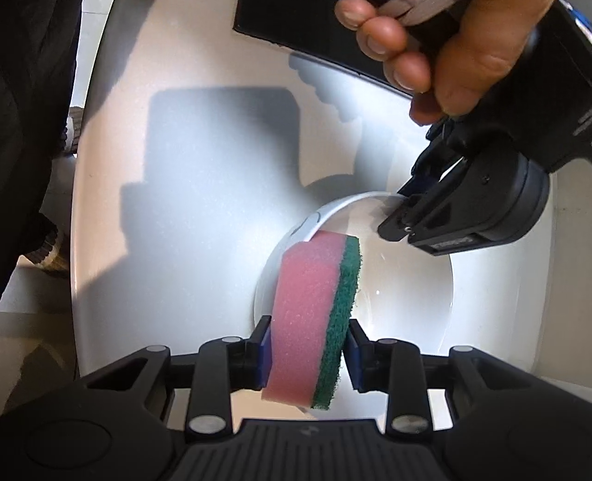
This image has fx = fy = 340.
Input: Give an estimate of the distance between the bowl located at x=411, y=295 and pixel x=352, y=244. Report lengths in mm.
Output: 139
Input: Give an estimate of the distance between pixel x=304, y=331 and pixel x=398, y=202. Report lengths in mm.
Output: 134
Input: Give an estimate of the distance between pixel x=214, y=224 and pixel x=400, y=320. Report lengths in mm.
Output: 157
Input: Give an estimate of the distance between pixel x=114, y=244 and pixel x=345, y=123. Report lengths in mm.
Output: 196
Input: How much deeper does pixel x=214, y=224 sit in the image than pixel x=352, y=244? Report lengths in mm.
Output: 78
